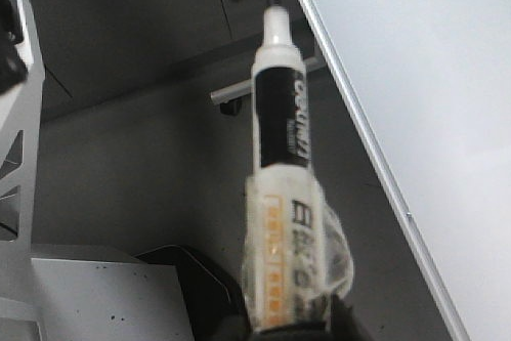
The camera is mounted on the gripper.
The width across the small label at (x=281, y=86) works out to 1.3 centimetres.
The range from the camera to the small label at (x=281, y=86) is 13.1 centimetres.
